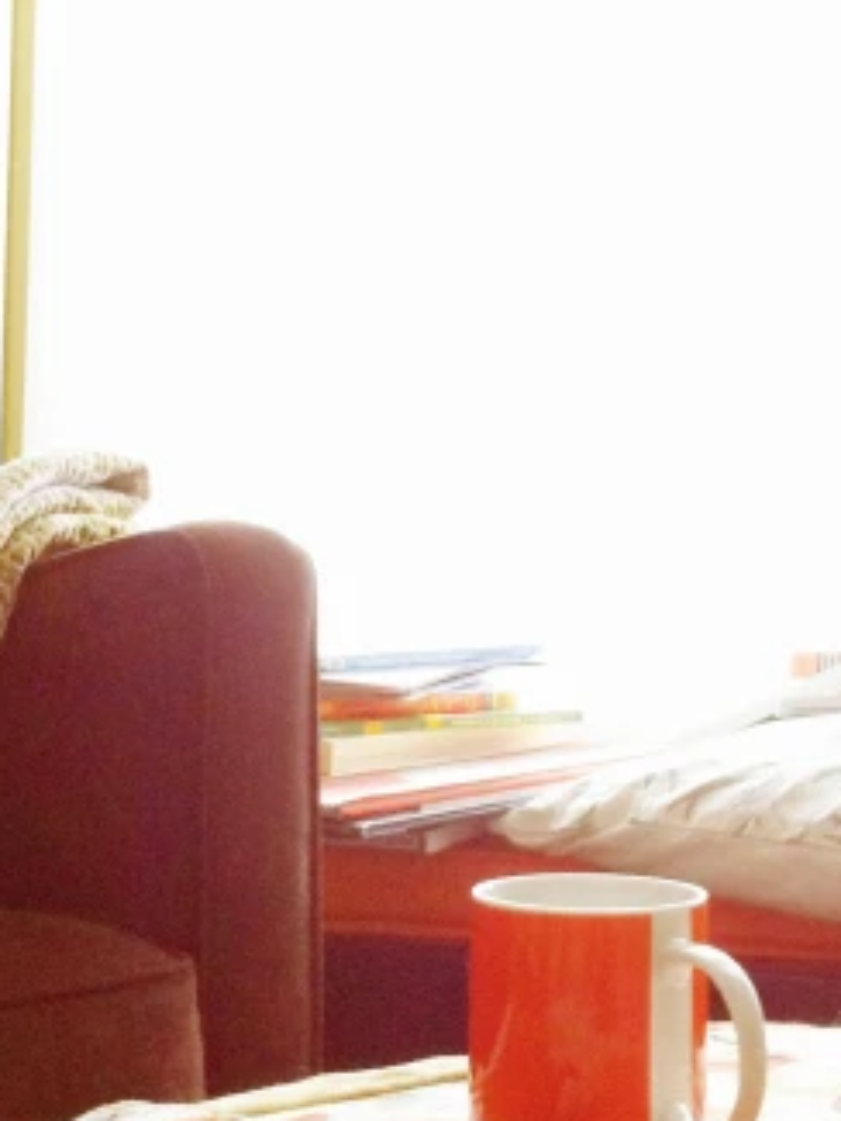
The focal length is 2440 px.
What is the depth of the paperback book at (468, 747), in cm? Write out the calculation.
Edge pixels: (320, 756), (583, 729)
Real span ≈ 23.1 cm
Span in pixels = sqrt((583 - 320)^2 + (756 - 729)^2) = 264 px
Depth = focal length * real span / span in pixels = 2440 * 23.1 / 264 = 213.5 cm
